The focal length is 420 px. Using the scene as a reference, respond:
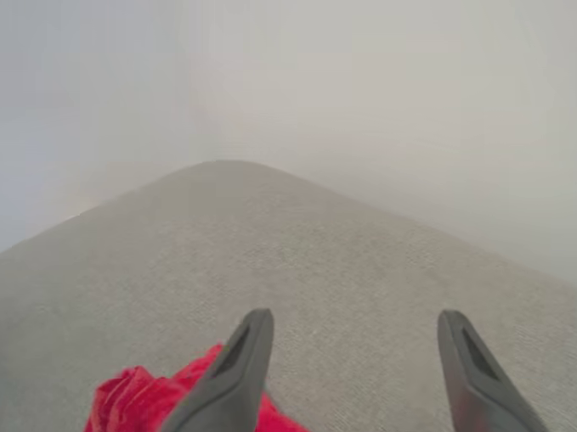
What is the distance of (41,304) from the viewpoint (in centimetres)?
43.2

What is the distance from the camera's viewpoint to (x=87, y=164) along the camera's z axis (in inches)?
38.36

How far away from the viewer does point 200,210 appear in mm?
537

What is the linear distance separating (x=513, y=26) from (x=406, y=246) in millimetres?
270

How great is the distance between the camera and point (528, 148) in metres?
0.491

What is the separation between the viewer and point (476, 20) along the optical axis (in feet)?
1.545

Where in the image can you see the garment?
(120,429)

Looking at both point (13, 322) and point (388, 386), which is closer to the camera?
point (388, 386)

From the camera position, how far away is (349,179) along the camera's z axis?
0.763 meters

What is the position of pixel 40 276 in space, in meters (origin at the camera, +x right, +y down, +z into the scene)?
(-0.254, 0.063, 0.471)

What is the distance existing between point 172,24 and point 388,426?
3.067 feet

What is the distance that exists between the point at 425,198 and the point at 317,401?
445 mm

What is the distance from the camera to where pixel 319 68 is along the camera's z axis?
699 millimetres

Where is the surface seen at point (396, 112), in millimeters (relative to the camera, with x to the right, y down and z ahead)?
(161, -154, 623)

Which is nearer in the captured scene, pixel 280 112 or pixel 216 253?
pixel 216 253

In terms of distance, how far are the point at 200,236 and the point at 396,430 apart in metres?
0.305

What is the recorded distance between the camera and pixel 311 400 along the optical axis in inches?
11.11

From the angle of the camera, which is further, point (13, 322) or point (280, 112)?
point (280, 112)
